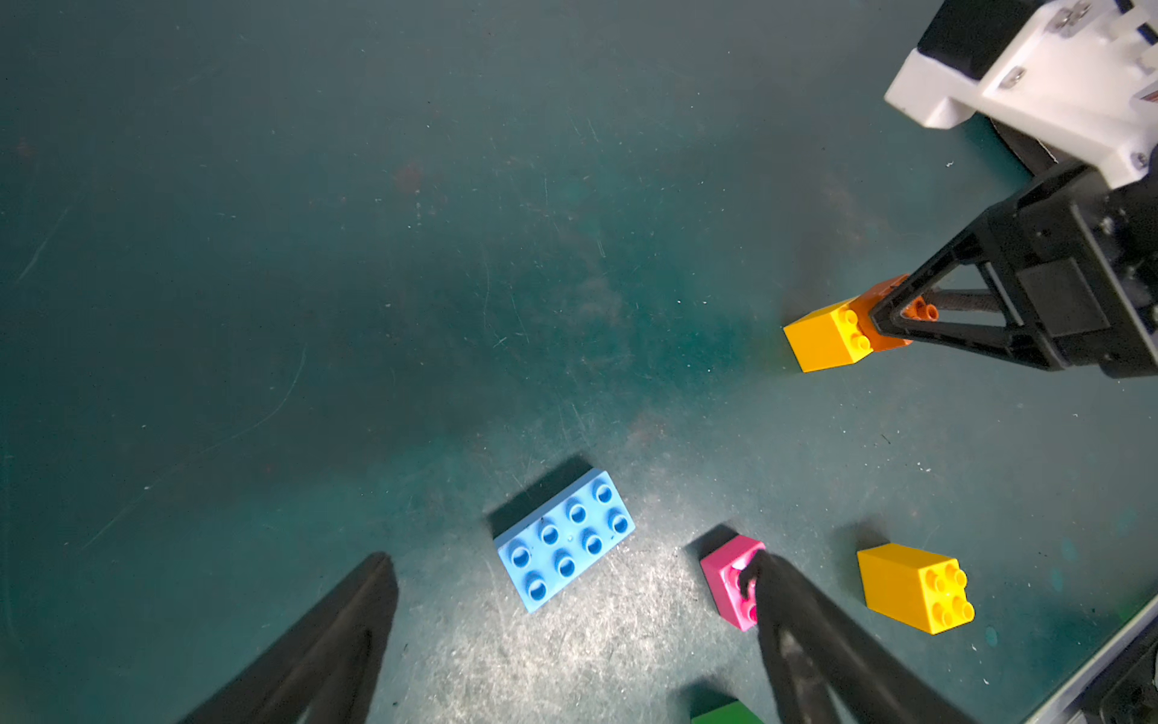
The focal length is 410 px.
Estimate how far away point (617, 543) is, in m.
0.217
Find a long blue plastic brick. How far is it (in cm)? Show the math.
Location: (581, 523)
Opposite edges: (510, 577), (620, 499)
Apparent size = √((620 − 510)² + (577 − 499)²) = 135 px
Actual size ≈ 6.1 cm
Depth = focal length × actual size / apparent size = 410 × 6.1 / 135 = 18.5 cm
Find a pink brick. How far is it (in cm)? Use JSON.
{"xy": [721, 566], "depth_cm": 21.5}
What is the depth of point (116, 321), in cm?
17.5
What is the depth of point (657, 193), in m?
0.265
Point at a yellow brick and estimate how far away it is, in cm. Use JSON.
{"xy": [914, 581], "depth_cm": 22.6}
